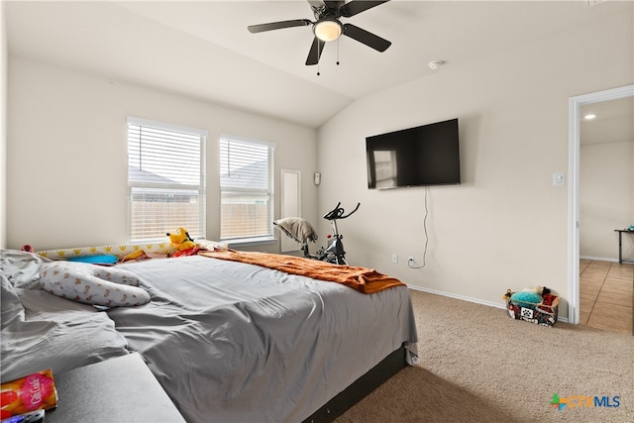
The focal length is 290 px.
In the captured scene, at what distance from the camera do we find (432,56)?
335 cm

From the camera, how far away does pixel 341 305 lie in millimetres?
1597

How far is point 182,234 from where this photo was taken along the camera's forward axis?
11.5ft

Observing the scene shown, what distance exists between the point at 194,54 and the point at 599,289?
569cm

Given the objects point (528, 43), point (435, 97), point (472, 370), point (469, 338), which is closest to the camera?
point (472, 370)

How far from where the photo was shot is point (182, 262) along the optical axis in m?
2.52

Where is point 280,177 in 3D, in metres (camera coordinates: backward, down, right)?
(-4.84, -0.55, -0.59)

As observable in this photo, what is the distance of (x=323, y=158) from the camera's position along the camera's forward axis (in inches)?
206

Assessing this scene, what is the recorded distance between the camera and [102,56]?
2961 mm

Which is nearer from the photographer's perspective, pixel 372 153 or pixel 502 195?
pixel 502 195

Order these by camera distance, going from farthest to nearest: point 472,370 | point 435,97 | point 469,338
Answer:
point 435,97 > point 469,338 > point 472,370

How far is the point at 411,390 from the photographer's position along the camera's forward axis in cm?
179

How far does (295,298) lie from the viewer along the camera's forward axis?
1.52 meters

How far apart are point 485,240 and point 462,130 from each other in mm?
1322

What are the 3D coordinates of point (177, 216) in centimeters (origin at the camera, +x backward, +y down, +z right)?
(-380, 6, -179)

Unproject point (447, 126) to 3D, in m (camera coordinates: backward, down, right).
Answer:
(-3.52, -1.02, 1.55)

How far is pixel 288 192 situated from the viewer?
16.1ft

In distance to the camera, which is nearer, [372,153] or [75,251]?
[75,251]

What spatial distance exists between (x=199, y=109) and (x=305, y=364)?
366cm

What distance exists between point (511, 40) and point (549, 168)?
4.47 ft

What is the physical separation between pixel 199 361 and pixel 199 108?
3693mm

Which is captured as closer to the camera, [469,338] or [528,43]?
[469,338]

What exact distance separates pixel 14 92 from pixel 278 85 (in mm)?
2688
